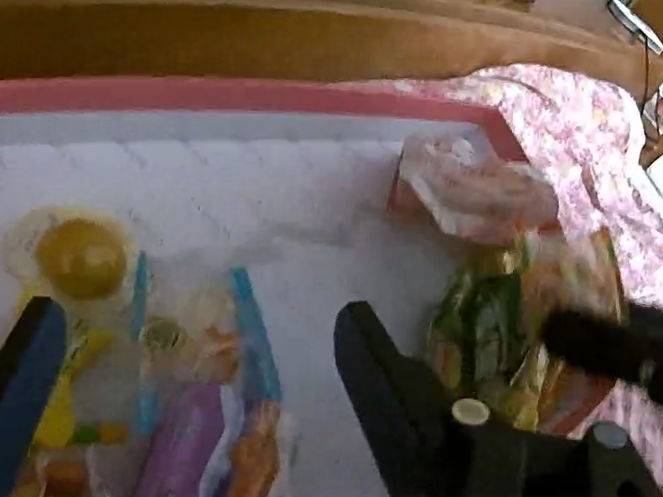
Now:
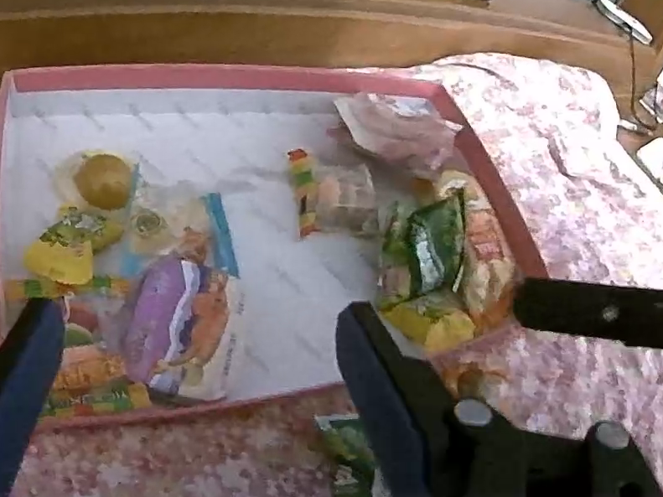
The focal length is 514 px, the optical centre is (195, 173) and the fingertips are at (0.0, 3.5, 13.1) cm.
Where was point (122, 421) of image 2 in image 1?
out of view
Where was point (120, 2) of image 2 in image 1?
out of view
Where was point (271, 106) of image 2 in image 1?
[300, 135]
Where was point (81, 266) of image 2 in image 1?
[59, 417]
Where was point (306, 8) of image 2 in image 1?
[343, 4]
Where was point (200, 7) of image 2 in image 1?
out of view
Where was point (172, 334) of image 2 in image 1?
[201, 496]
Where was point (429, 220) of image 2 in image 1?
[498, 295]
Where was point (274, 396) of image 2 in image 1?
out of view
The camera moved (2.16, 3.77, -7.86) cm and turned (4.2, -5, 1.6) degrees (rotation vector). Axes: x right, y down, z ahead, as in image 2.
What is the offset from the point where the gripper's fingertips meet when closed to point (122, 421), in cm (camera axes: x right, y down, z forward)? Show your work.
In image 1: out of view, so can't triangulate
Depth ≈ 16.8 cm
Right of the camera ≈ -2.6 cm
Down from the camera ≈ 8.9 cm
From the fingertips = (right, down, depth) - fingertips = (-2.6, 8.9, 16.8) - (0.0, 3.5, 13.1) = (-2.6, 5.4, 3.7) cm
If I closed now, would that point be between the fingertips? no
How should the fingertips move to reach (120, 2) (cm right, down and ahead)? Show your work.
In image 1: out of view, so can't triangulate
Depth ≈ 26.5 cm
Right of the camera ≈ -4.1 cm
Down from the camera ≈ -9.2 cm
From the fingertips = (right, down, depth) - fingertips = (-4.1, -9.2, 26.5) - (0.0, 3.5, 13.1) = (-4.1, -12.7, 13.4) cm
If I closed now, would that point be between the fingertips? no
